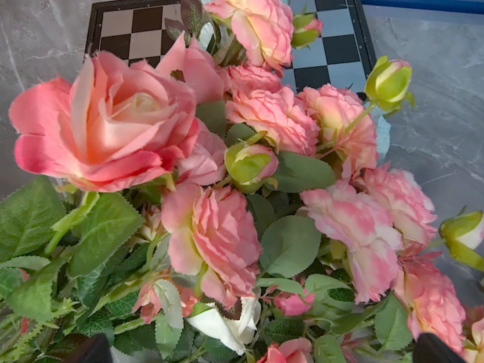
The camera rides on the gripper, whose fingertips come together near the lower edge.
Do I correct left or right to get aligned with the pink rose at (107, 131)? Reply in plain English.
To reach the pink rose at (107, 131), the hand has to go left.
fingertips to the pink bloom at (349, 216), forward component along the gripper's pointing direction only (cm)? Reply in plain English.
Moving straight along its axis, the tool tip reaches the level of the pink bloom at (349, 216) after 9.1 cm.
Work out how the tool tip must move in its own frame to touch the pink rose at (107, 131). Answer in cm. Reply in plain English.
The hand-frame displacement from the fingertips to the pink rose at (107, 131) is 6.1 cm left, 4.7 cm up and 5.2 cm forward.
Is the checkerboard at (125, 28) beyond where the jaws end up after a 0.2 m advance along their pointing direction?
yes
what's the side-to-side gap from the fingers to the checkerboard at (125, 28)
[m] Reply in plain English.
For the fingers to line up with the checkerboard at (125, 28), the hand should shift 0.160 m left.
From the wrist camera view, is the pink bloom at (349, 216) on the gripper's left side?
no
